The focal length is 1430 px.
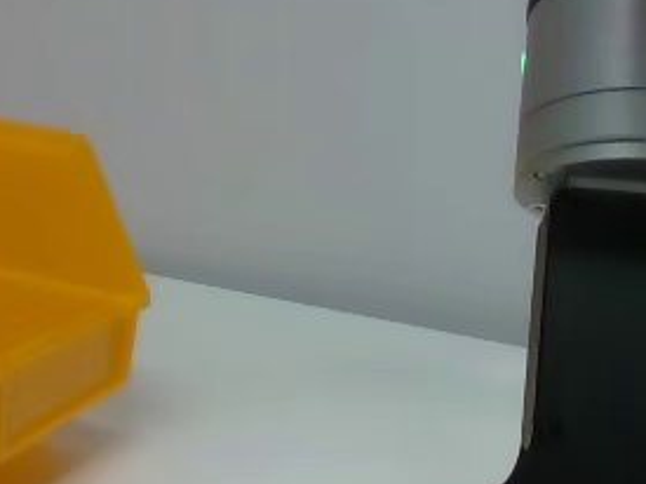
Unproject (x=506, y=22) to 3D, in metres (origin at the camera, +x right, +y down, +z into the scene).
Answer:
(0.102, -0.123, 0.813)

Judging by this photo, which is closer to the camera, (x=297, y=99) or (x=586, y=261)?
(x=586, y=261)

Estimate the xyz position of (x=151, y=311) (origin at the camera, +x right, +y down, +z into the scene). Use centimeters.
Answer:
(-9.3, 3.8, 77.2)

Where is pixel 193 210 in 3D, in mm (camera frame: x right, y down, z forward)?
(-78, -19, 866)

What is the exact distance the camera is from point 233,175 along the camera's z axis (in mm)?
858

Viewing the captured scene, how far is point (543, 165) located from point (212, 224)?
0.601m

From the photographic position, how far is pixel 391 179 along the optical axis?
841 mm

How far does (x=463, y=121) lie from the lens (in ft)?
2.714

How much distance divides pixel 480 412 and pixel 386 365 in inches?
2.73

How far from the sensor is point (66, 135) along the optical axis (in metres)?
0.553

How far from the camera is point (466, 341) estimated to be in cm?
79.7

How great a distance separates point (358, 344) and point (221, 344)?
7.8 cm

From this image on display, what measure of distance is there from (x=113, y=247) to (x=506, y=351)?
11.70 inches

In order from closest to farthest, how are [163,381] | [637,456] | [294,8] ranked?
[637,456] < [163,381] < [294,8]

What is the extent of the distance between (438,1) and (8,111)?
271mm

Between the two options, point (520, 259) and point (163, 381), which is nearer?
point (163, 381)

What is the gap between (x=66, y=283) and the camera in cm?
56.0

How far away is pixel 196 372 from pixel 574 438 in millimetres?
424

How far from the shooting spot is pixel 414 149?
83.5 centimetres

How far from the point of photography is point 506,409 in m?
0.681

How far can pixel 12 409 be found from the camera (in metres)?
0.460

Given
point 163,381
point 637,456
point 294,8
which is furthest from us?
point 294,8

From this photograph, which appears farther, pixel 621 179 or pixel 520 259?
pixel 520 259
